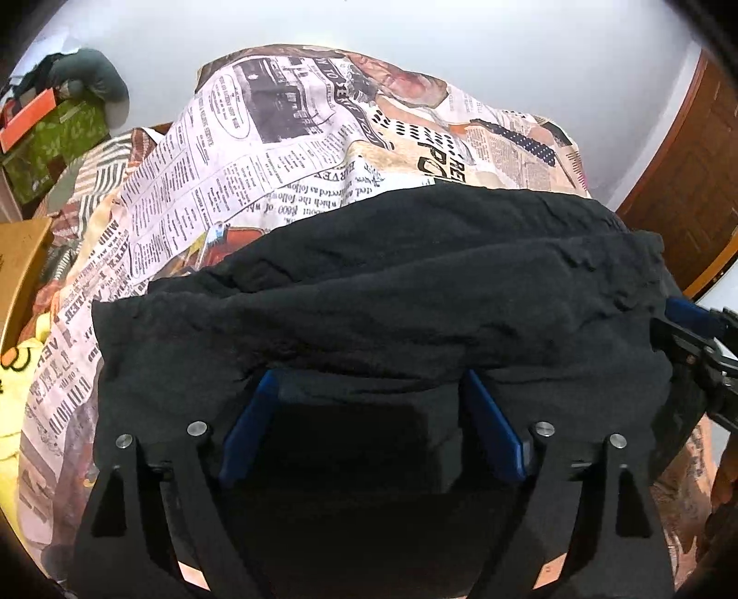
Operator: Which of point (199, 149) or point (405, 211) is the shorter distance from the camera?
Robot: point (405, 211)
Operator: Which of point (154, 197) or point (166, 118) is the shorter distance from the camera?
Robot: point (154, 197)
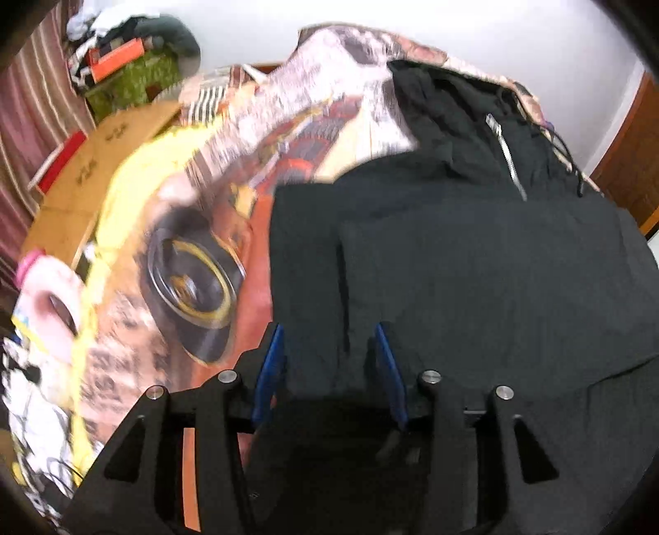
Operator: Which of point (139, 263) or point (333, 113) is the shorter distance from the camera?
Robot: point (139, 263)
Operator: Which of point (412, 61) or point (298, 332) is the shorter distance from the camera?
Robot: point (298, 332)
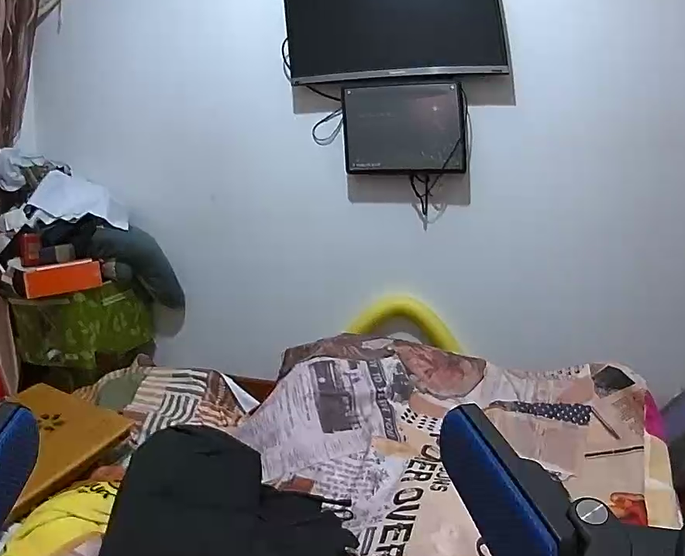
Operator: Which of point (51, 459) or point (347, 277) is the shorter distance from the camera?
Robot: point (51, 459)
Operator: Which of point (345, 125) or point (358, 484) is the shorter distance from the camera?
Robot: point (358, 484)
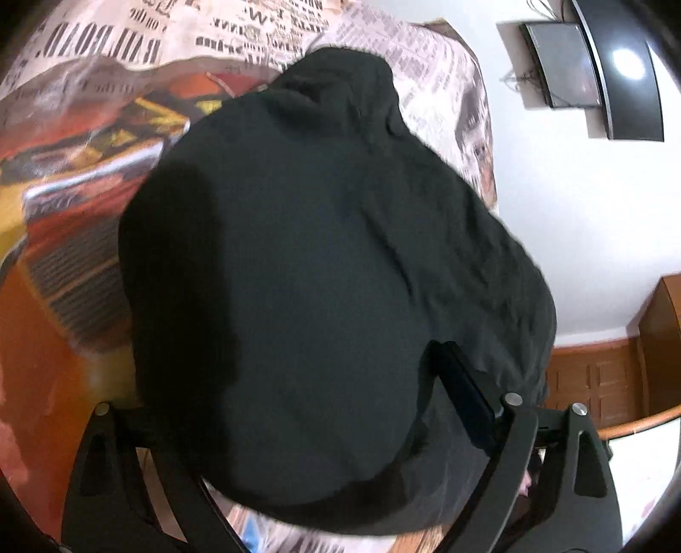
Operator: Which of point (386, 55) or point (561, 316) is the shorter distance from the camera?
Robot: point (386, 55)
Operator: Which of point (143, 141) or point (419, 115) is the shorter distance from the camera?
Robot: point (143, 141)
